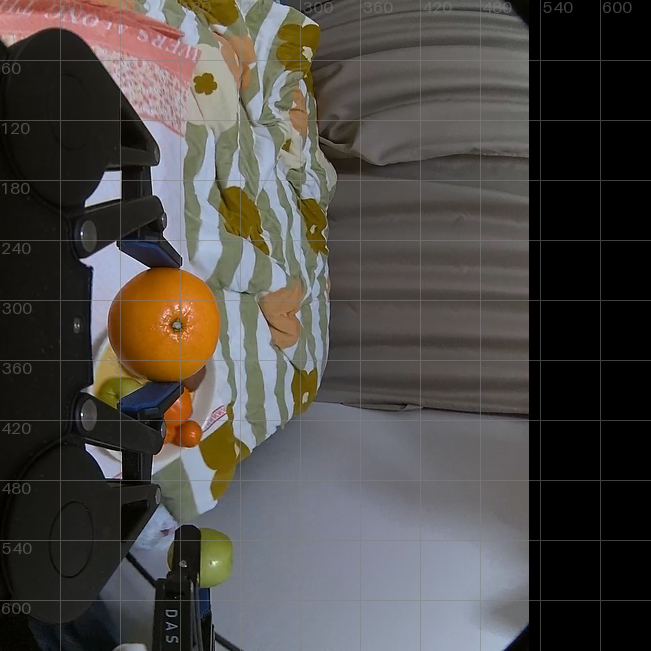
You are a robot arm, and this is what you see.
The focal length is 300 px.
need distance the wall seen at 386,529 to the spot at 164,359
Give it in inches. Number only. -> 35.0
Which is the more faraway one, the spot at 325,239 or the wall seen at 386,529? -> spot at 325,239
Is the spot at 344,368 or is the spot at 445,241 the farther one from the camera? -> spot at 344,368
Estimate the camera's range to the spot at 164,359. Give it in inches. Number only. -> 5.2
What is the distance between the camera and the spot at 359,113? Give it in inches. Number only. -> 40.8
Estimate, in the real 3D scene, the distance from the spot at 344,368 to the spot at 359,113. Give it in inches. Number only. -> 49.4
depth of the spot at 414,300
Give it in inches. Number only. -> 47.6
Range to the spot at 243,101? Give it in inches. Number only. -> 29.3
